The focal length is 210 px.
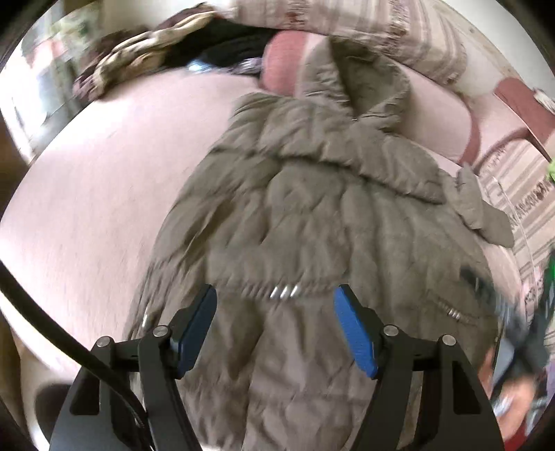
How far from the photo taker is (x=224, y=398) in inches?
5.18

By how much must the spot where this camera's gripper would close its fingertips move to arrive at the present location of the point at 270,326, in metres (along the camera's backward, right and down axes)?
(-0.049, -0.005, 0.050)

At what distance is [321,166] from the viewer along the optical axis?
0.301 meters

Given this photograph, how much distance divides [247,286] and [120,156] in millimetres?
334

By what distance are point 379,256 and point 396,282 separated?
3.8cm

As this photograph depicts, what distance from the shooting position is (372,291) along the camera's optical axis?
0.204 metres

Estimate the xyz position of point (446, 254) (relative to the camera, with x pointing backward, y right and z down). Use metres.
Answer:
(-0.251, 0.262, 0.035)

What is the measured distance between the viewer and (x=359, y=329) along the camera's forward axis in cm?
7.7

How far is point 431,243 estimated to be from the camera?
0.850 ft

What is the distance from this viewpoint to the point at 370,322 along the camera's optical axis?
7.8cm

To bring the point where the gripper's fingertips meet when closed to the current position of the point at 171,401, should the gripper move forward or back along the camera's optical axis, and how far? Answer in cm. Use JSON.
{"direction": "back", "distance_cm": 9.0}

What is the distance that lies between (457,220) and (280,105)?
1.320 feet

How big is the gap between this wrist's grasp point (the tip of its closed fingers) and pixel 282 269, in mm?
77

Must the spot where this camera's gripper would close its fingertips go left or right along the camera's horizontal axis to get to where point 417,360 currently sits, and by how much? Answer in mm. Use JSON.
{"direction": "right", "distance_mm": 54}

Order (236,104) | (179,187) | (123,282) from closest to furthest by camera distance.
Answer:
(123,282), (179,187), (236,104)

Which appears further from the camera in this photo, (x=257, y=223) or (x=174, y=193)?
(x=174, y=193)

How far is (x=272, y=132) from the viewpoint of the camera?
0.997 ft

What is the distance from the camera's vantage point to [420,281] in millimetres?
217

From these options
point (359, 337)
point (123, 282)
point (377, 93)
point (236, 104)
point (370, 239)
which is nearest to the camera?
point (359, 337)

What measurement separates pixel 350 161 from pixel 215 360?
31.9 cm

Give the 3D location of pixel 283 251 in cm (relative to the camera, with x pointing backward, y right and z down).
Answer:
(-21.6, 0.7, 1.9)

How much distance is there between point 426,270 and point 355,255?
112 millimetres

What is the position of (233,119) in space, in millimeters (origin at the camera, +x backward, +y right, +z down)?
(-300, -67, -177)

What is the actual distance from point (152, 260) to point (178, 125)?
0.302m

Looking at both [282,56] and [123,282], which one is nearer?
[123,282]

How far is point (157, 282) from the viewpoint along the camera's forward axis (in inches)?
7.06

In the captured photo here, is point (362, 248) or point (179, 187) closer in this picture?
point (362, 248)
